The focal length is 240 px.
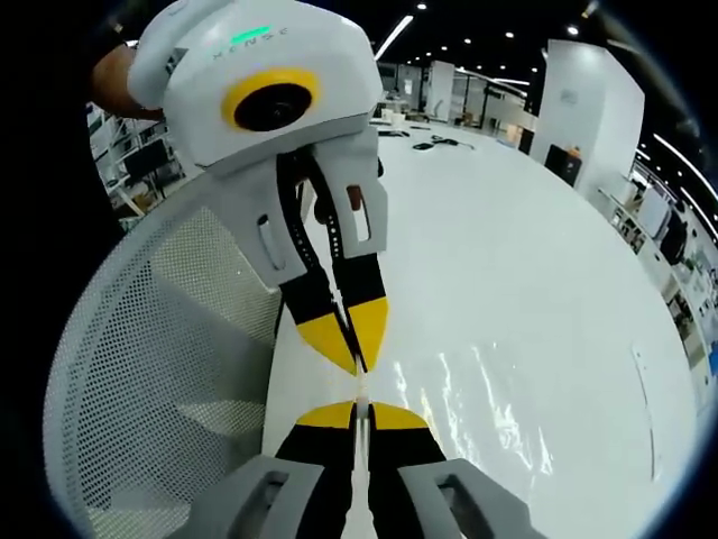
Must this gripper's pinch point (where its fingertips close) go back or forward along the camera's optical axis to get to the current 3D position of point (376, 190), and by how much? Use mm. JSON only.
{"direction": "back", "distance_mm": 24}

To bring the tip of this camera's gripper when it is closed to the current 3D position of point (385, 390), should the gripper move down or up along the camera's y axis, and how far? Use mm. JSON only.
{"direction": "down", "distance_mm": 35}

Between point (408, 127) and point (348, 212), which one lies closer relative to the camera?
point (348, 212)

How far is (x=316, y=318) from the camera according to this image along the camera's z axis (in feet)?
0.410

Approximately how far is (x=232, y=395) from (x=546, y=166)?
112.32 inches

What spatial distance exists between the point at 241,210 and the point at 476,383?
23.6cm

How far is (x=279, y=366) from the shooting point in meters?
0.207

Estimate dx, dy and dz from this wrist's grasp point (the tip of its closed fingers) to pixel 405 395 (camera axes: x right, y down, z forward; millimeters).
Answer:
(29, 40, 66)

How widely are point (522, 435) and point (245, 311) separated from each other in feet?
1.024

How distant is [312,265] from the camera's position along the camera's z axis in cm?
11.6

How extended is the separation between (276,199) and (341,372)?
0.162m

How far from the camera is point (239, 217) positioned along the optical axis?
0.316 ft

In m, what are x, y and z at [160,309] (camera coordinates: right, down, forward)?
(-0.164, 0.017, 0.143)

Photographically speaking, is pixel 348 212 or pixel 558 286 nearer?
pixel 348 212

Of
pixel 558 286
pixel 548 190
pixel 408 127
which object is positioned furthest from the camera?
pixel 408 127

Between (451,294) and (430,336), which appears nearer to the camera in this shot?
(430,336)

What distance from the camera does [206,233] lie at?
20.7 cm

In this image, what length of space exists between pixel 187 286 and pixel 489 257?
391 mm

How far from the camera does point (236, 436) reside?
155 millimetres

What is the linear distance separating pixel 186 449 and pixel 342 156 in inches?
8.45

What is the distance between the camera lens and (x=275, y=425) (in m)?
0.170

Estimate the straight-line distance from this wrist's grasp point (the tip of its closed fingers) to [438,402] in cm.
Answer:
9.7

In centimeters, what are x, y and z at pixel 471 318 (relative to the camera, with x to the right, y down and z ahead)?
(12.9, 3.4, 25.1)

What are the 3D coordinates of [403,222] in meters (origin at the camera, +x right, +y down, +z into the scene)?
(0.070, -0.108, 0.370)

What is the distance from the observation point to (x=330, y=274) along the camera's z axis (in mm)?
287

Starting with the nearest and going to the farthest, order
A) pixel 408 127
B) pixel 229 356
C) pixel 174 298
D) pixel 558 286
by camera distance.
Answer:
pixel 174 298
pixel 229 356
pixel 558 286
pixel 408 127

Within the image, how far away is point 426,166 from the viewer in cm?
57.3
